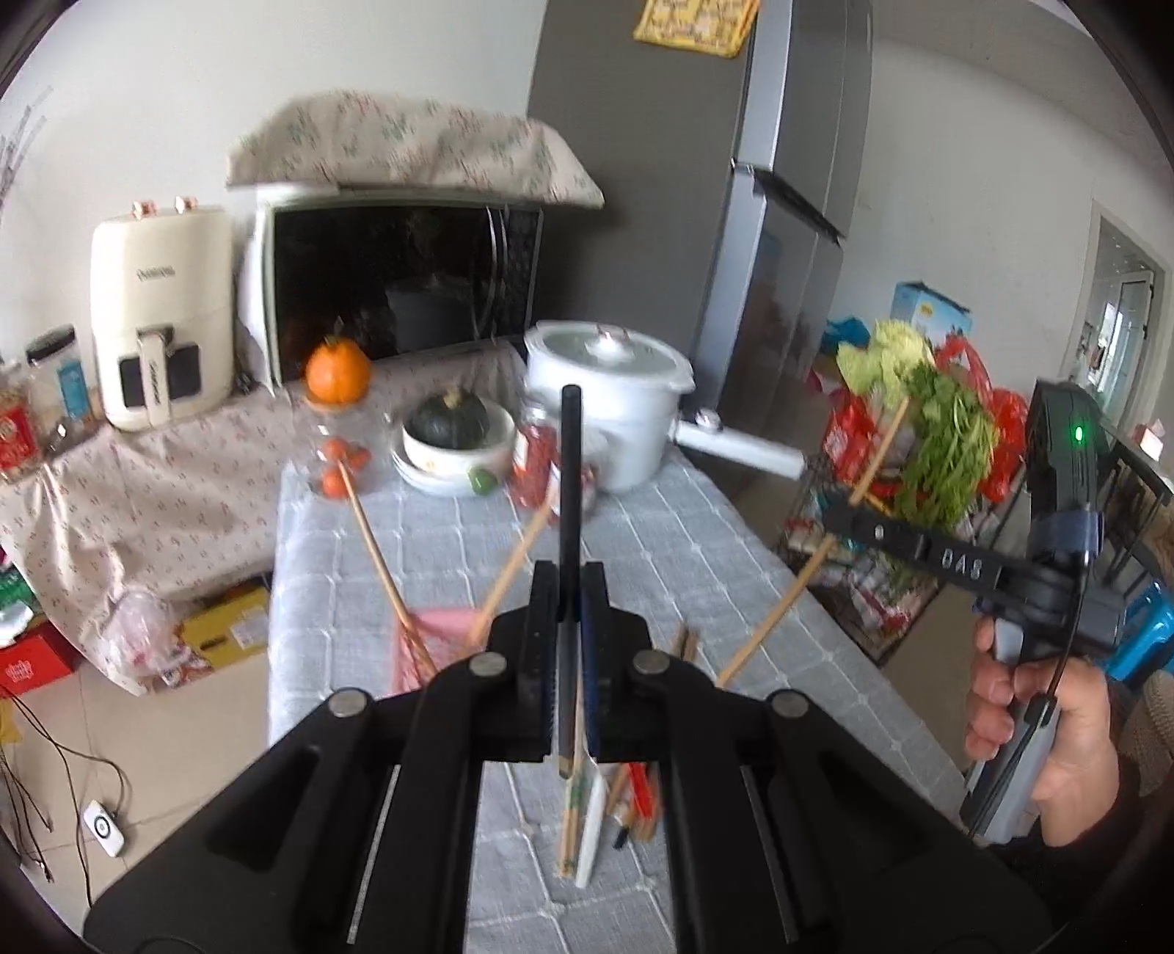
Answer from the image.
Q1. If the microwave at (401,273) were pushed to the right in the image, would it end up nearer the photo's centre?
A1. yes

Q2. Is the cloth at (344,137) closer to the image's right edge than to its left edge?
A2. no

